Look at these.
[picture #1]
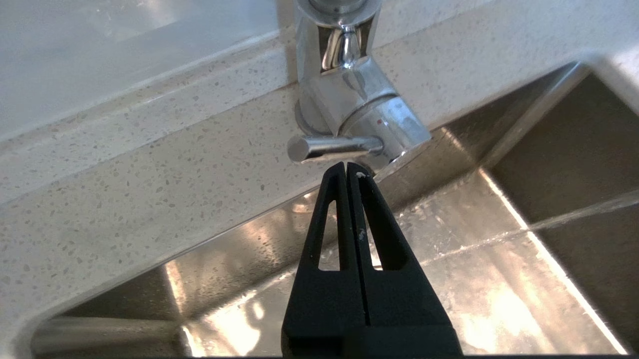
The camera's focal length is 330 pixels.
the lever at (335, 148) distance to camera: 151 millimetres.
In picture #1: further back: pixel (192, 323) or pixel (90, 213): Pixel (192, 323).
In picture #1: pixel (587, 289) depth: 394 millimetres.
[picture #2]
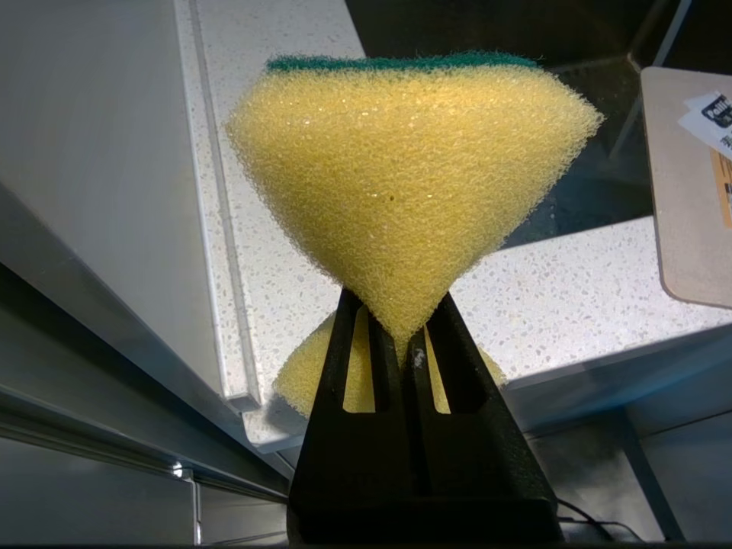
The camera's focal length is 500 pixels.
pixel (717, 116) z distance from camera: 451 millimetres.
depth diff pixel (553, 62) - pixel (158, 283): 568 millimetres.
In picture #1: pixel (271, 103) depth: 265 millimetres.
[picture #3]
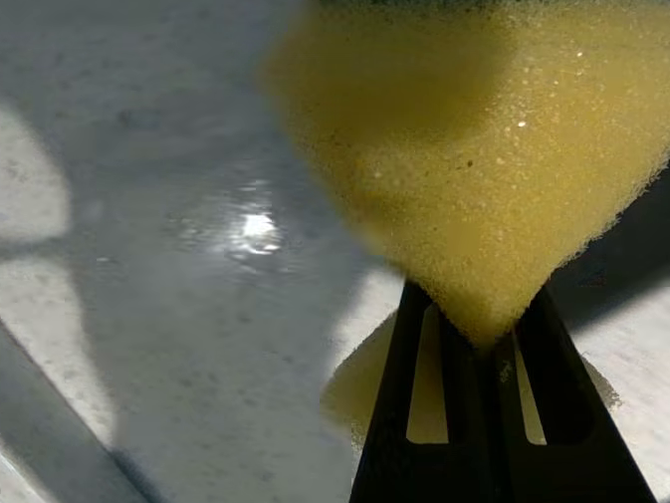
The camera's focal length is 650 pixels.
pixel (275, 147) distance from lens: 221 millimetres.
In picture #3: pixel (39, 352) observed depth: 237 millimetres.
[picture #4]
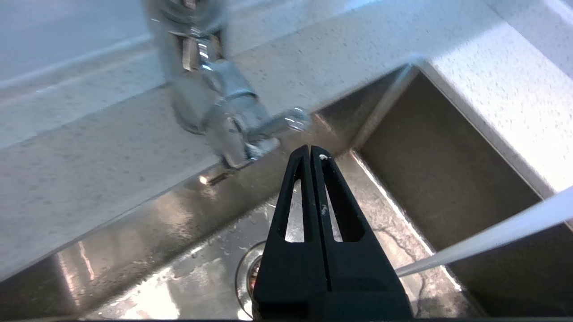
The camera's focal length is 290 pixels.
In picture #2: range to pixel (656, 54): 762 millimetres.
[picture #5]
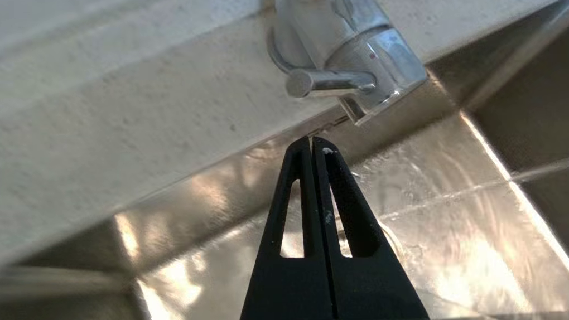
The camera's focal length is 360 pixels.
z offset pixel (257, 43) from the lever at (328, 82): 111 millimetres.
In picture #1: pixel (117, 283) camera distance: 215 millimetres.
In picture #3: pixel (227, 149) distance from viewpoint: 221 millimetres.
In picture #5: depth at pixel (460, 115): 473 millimetres.
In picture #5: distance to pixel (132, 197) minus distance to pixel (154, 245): -114 millimetres.
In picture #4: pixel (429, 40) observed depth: 340 millimetres.
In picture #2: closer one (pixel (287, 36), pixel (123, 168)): Pixel (123, 168).
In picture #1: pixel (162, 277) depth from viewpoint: 242 millimetres.
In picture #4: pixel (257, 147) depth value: 174 millimetres.
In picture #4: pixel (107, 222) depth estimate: 215 millimetres.
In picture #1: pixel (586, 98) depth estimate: 307 millimetres.
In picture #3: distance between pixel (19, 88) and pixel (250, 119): 70 millimetres.
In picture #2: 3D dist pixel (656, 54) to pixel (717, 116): 386 millimetres.
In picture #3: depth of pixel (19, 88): 214 millimetres.
